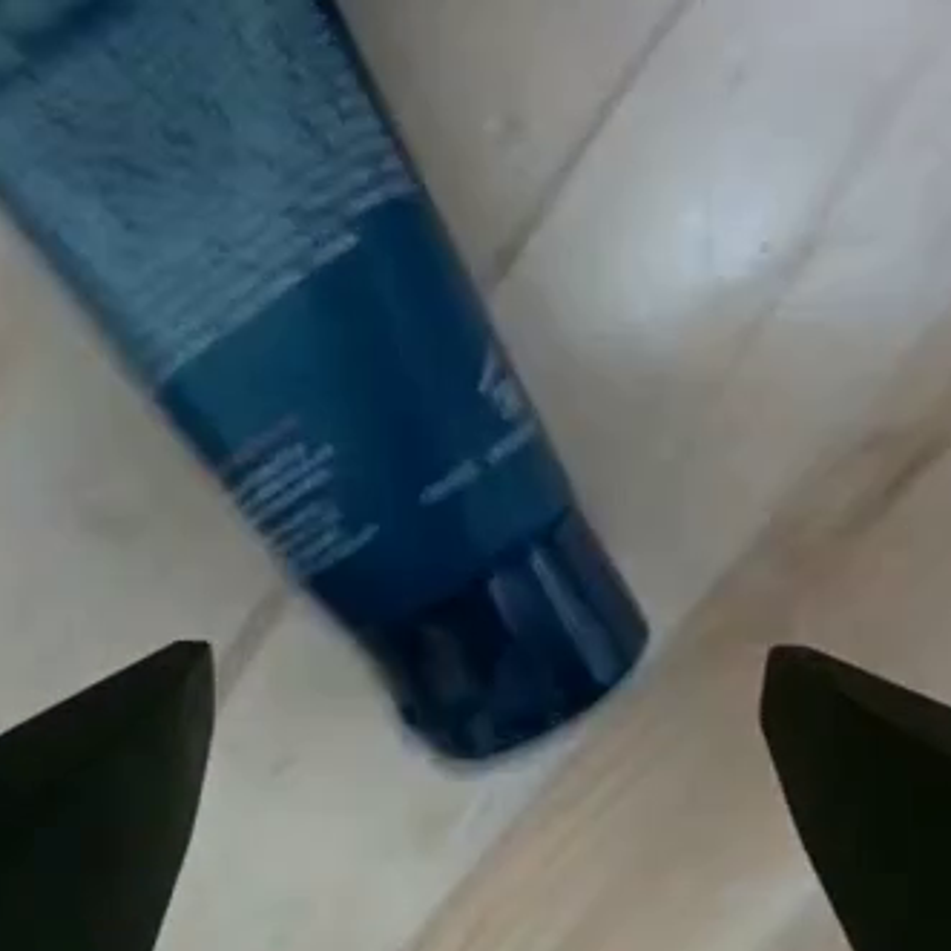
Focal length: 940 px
Seen from the wrist camera, the dark blue tube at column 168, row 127 sits off the gripper axis vertically, at 0.059 meters up.
Relative to the gripper, the dark blue tube is on the left.
The dark blue tube appears at a camera distance of 0.080 meters.
